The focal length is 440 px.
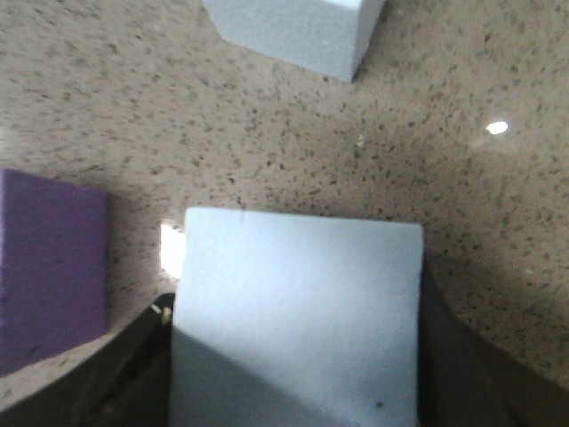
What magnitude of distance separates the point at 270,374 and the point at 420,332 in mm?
35

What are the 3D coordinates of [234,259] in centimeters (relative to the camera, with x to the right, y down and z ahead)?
(-1.2, 1.4, 10.6)

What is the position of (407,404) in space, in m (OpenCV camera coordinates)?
(0.028, 0.044, 0.097)

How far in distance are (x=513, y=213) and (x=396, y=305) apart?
9.3 centimetres

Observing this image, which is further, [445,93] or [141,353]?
[445,93]

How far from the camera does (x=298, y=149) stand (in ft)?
0.589

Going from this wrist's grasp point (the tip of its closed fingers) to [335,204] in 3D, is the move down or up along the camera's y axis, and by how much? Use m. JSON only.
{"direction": "up", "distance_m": 0.032}

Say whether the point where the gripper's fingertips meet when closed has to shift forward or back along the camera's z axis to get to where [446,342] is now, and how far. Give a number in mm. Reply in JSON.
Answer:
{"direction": "back", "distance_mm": 31}

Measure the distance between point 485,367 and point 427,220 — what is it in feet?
0.328

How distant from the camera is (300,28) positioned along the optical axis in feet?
0.488

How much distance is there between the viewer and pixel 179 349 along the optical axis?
0.103 meters

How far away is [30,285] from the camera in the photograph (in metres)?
0.137

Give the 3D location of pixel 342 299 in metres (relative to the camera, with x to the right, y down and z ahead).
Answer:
(0.014, 0.022, 0.102)

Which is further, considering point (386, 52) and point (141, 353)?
point (386, 52)

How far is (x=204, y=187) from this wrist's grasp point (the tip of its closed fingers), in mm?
84

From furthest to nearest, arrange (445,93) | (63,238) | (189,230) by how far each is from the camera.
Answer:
(445,93)
(63,238)
(189,230)

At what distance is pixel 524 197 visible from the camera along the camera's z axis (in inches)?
6.61

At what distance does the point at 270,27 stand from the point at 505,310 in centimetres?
13.5

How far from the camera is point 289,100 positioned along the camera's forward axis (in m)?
0.183

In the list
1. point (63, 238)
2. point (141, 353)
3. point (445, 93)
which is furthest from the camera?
point (445, 93)

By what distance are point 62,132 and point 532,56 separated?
196 mm

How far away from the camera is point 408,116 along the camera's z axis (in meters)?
0.176

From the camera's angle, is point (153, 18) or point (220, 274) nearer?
point (220, 274)

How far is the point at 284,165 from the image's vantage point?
0.179 m

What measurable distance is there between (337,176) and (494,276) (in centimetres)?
7.0

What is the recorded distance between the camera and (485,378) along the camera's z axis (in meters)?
0.072

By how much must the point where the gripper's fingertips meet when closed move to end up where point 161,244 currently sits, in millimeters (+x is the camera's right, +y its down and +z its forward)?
(-53, -15, 65)
